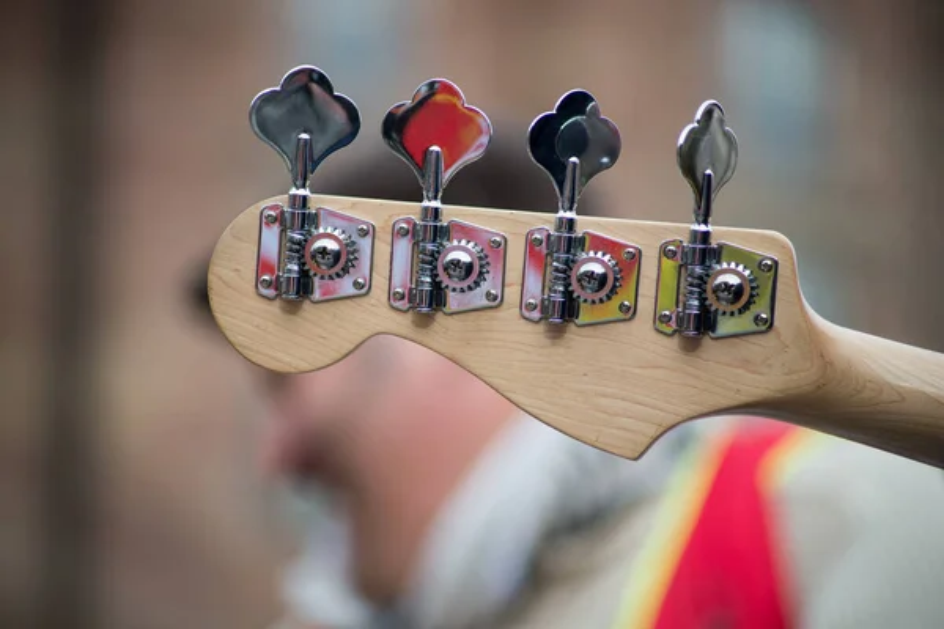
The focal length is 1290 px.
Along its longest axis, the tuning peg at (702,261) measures 3.1 inches.
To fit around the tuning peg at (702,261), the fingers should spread 1.5 inches.
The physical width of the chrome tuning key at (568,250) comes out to 1.5 inches.
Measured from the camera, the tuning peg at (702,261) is 17.3 inches away.
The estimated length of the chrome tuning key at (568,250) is 3.1 inches.
